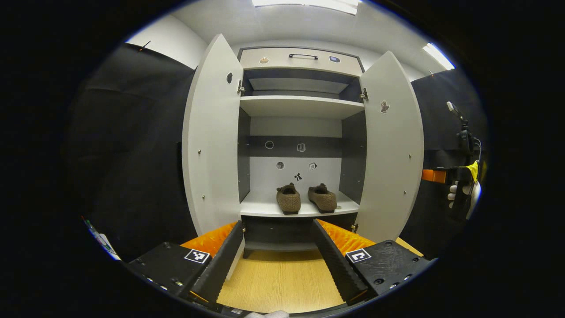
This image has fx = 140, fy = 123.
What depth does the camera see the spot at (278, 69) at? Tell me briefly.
Close to 42.1 cm.
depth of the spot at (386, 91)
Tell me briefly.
About 28.4 cm.
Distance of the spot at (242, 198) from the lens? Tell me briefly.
Roughly 58.3 cm.
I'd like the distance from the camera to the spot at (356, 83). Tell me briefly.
Estimated at 44.9 cm.
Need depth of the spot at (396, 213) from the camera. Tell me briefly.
Roughly 25.7 cm from the viewpoint.
